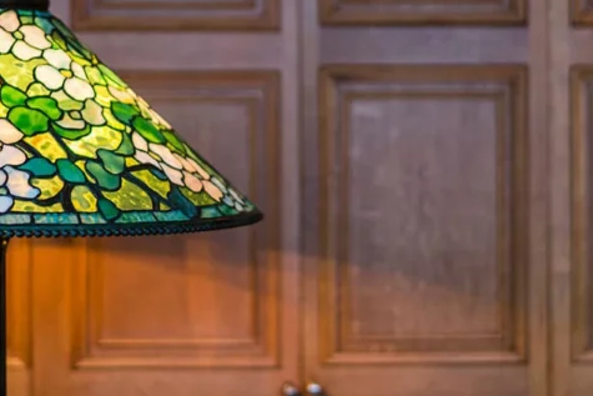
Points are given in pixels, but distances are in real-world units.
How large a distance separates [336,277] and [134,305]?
0.43 meters

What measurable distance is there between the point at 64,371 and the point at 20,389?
0.10 meters

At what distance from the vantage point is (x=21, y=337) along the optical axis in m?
1.97

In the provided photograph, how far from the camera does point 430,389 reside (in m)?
2.01

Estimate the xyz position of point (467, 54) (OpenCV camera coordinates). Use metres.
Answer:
(0.36, -0.30, 1.97)

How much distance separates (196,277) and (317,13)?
62cm

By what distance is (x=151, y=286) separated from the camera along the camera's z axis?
199cm

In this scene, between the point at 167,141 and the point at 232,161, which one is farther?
the point at 232,161

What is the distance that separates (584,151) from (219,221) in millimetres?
1229

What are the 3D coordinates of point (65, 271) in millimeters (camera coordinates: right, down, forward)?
(-486, 153, 1973)

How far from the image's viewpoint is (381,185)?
1.99 metres

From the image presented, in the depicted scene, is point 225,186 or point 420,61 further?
point 420,61

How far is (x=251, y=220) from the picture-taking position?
1034mm

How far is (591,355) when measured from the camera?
2.01 m

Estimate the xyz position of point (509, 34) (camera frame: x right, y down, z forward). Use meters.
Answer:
(0.45, -0.35, 1.97)

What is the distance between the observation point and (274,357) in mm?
1996

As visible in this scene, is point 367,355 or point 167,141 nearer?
point 167,141

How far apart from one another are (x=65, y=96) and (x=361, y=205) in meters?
1.07

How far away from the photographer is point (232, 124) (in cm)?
197

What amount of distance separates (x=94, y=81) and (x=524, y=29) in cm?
119

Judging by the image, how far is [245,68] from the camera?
1.96m
